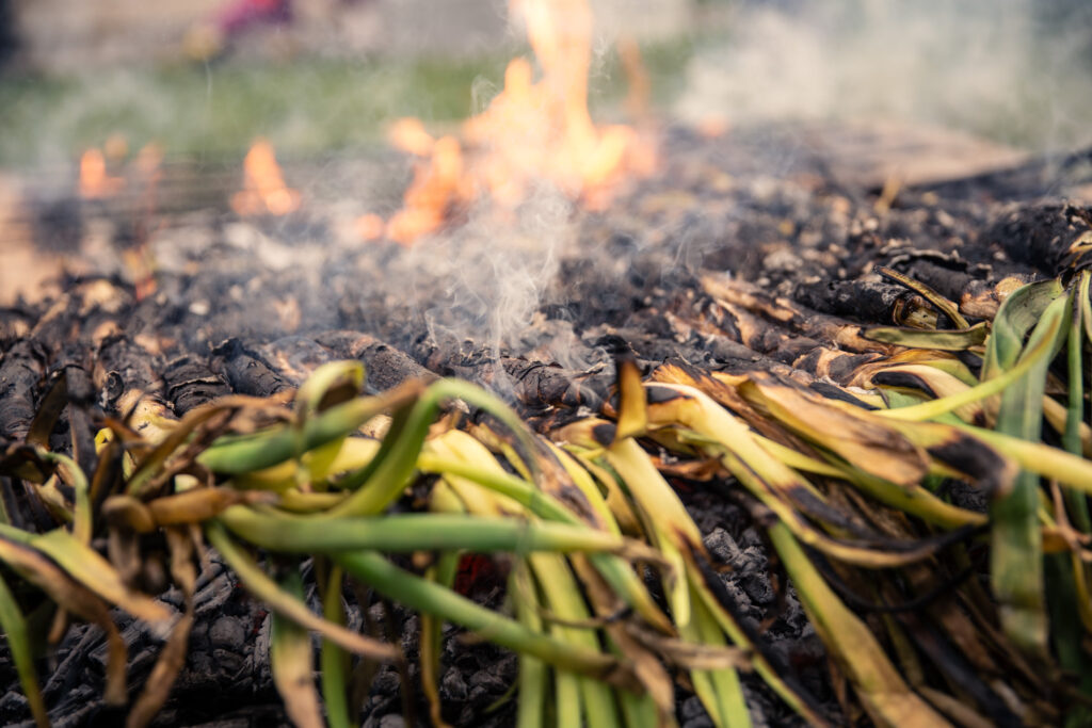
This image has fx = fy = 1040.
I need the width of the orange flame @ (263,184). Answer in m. about 0.07 m
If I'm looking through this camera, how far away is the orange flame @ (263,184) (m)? about 1.43 m
